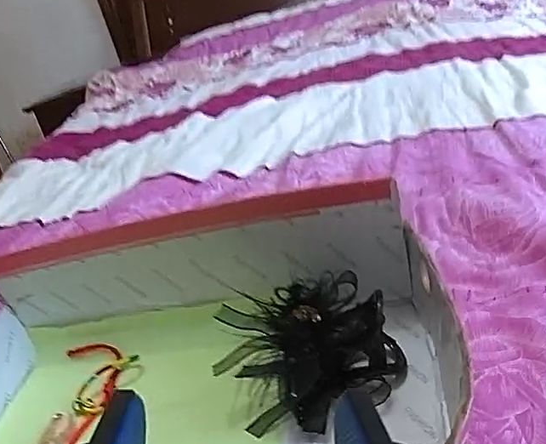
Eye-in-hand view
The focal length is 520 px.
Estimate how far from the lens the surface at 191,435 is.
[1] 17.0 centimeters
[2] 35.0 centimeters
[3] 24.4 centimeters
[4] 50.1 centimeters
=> 3
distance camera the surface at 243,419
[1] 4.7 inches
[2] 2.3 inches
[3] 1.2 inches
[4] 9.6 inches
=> 4
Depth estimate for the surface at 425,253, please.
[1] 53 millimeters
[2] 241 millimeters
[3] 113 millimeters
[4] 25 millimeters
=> 2
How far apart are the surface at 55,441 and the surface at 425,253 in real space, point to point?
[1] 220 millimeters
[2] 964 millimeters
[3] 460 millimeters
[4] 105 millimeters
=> 1
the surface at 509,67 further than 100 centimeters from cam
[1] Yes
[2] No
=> 2
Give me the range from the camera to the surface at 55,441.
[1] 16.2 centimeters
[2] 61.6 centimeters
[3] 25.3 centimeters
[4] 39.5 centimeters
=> 3
